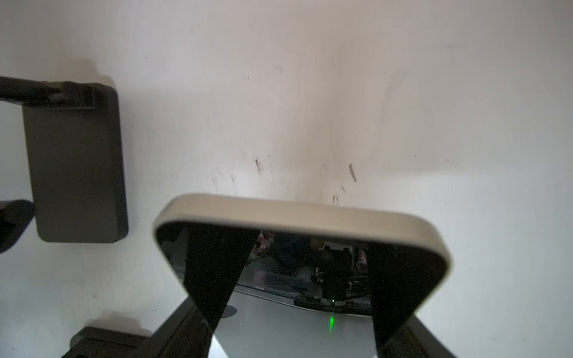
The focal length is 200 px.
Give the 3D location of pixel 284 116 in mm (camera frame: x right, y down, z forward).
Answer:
(-7, -39, 148)

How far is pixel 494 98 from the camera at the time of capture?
0.140 m

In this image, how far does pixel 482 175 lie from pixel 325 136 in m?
0.115

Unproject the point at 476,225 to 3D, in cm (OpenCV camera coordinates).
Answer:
(13.4, 3.6, 14.7)

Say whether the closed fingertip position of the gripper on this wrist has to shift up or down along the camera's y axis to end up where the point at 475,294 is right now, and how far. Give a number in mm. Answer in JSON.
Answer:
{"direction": "down", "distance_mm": 35}

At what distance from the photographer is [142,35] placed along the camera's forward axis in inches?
5.85

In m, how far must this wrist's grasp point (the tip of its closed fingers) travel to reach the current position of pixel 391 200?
0.097

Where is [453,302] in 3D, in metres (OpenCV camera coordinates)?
(0.122, 0.093, 0.153)

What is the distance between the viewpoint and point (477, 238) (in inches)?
5.82

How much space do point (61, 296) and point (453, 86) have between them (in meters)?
0.349

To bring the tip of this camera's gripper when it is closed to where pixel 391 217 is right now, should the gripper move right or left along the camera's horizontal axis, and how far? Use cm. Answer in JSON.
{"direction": "right", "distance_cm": 2.3}

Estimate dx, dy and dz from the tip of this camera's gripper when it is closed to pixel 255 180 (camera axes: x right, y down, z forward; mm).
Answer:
(-28, -45, 59)

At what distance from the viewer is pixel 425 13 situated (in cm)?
13.8

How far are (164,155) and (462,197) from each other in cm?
22.5

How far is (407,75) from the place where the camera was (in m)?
0.142

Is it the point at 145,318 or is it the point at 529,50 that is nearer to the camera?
the point at 529,50

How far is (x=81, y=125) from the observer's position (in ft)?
0.494

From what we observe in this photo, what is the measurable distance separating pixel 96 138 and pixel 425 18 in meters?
0.252

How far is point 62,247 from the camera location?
168 millimetres

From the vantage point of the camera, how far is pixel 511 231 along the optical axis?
0.146 m

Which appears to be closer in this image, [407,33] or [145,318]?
[407,33]

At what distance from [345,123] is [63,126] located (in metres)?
0.212

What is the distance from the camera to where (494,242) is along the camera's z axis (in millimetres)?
147

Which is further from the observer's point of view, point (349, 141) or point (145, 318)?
point (145, 318)

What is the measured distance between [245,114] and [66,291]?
20.9 centimetres
